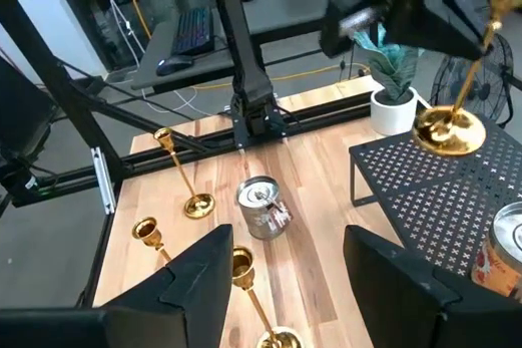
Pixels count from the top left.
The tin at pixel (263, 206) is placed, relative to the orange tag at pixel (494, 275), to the left in this shot.
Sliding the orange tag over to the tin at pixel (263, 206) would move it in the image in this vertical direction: up.
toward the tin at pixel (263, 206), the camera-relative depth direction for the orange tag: farther
